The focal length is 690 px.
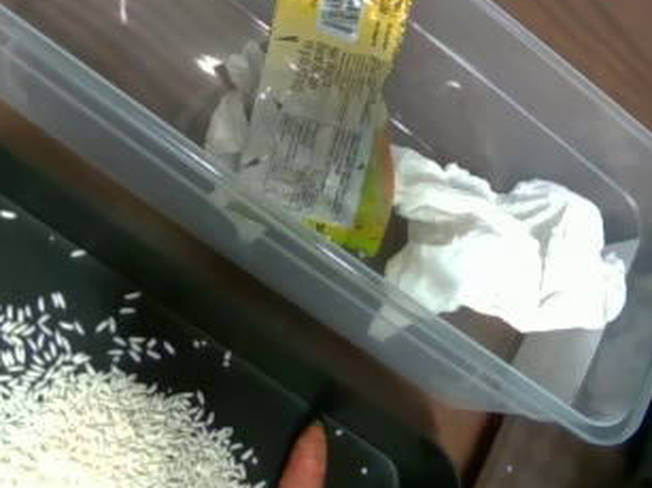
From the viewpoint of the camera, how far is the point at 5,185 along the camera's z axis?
0.944 feet

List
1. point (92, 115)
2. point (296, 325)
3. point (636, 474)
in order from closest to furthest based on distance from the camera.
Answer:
point (92, 115)
point (296, 325)
point (636, 474)

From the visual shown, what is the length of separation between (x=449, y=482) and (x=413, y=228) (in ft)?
0.379

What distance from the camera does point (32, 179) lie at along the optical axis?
11.01 inches

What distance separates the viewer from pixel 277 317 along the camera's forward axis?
1.073 feet

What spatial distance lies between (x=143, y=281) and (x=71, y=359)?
46 millimetres

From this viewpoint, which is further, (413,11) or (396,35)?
(413,11)

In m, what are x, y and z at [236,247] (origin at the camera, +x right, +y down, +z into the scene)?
(-0.040, 0.002, 0.304)

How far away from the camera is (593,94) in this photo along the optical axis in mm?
300

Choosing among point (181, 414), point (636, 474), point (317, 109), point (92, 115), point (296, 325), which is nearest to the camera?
point (92, 115)

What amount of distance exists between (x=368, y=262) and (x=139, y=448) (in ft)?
0.428

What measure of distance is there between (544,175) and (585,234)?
0.139ft

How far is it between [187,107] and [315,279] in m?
0.117

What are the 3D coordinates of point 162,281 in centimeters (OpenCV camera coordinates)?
(-7.3, 1.7, 30.3)

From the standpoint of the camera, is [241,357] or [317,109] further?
[241,357]

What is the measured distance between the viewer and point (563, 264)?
12.47 inches

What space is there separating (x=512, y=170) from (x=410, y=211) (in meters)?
0.068

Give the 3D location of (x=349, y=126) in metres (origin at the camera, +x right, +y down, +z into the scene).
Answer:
(0.009, -0.047, 0.279)

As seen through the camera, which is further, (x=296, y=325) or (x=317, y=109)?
(x=296, y=325)

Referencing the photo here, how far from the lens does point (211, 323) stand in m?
0.310

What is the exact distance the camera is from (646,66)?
1.482 ft

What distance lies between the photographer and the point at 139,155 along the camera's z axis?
0.263m

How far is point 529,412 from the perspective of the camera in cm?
27.7
